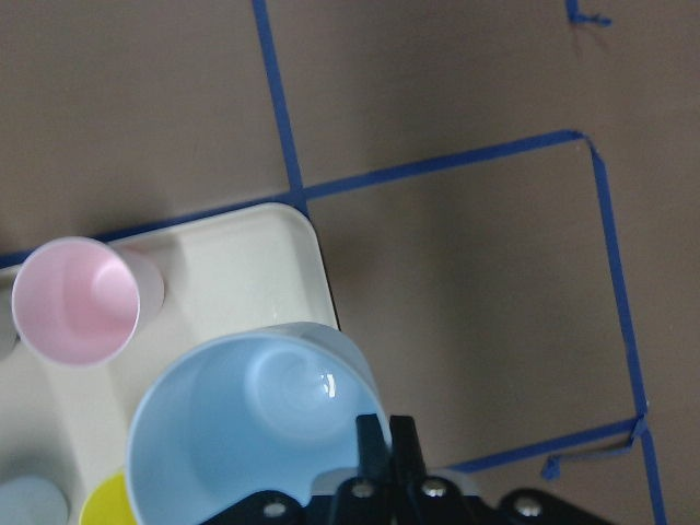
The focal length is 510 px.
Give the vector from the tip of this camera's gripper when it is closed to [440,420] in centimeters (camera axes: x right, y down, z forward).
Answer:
(5.8, 6.8, 24.9)

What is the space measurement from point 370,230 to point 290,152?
8.6 cm

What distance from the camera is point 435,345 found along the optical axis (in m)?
0.406

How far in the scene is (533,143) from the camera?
1.317 feet

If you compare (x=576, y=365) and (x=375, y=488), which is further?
(x=576, y=365)

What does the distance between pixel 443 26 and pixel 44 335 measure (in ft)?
1.170

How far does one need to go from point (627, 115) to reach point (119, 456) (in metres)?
0.482

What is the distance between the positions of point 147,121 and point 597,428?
1.421ft

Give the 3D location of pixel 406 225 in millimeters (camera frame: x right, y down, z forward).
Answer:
(42, -31, 400)

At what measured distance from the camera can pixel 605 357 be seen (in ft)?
1.359

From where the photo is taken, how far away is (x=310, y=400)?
0.213 meters

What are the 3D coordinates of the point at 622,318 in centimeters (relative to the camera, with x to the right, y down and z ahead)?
(22.0, 4.4, 41.3)

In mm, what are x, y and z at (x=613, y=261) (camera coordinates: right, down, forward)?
(211, -2, 410)

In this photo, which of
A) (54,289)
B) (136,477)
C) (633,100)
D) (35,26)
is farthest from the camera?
(633,100)

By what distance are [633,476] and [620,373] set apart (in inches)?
3.46

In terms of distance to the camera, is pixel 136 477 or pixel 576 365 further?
pixel 576 365

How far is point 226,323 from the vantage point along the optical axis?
394mm

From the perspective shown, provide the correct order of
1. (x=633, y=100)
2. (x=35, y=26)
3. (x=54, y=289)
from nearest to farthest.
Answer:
(x=54, y=289) → (x=35, y=26) → (x=633, y=100)

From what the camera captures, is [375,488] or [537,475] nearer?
[375,488]

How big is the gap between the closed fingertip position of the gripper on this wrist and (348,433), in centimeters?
5.0

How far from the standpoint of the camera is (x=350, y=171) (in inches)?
15.56

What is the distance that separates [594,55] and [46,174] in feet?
1.423

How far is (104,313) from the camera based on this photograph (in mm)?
371

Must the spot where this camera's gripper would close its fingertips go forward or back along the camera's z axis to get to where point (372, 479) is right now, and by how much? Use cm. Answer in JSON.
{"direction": "back", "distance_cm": 4.3}

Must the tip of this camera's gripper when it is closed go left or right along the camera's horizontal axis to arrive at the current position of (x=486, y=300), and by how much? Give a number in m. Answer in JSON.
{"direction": "right", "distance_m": 0.094}

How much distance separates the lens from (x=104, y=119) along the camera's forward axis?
0.383m

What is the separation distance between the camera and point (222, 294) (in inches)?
15.47
